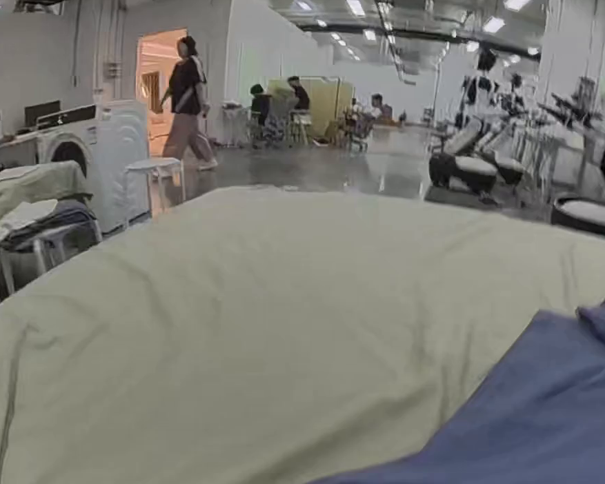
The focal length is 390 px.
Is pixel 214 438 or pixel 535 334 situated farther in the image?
pixel 535 334

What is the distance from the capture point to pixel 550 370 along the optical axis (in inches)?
13.86

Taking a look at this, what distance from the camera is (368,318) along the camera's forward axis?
18.93 inches

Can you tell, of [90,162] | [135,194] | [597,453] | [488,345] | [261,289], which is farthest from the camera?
[135,194]

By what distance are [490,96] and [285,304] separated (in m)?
3.940

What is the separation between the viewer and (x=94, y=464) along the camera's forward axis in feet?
0.864

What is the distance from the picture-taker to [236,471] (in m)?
0.258

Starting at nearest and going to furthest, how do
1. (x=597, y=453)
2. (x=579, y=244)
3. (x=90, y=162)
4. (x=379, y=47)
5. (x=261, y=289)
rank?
(x=597, y=453) → (x=261, y=289) → (x=579, y=244) → (x=90, y=162) → (x=379, y=47)

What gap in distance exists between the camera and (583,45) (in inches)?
184.46

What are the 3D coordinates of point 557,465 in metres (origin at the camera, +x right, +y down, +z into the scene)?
(0.196, 0.170, 0.223)

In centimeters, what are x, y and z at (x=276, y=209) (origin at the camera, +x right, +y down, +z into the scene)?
(-6.7, -8.4, 103.5)

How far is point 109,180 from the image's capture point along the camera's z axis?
2.460m

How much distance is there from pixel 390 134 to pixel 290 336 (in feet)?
25.099

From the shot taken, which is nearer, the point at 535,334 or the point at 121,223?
the point at 535,334

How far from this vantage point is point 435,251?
73.5 cm

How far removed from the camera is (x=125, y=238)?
0.865 m

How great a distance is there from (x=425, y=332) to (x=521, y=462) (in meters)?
0.219

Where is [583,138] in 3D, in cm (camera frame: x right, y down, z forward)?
(268.7, -122.1, 320.8)

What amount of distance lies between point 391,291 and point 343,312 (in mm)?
98

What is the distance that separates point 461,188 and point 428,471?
4.042 metres

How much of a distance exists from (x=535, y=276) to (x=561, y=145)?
11.714 feet

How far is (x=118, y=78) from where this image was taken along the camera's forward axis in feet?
23.910

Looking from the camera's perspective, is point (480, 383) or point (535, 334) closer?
point (480, 383)
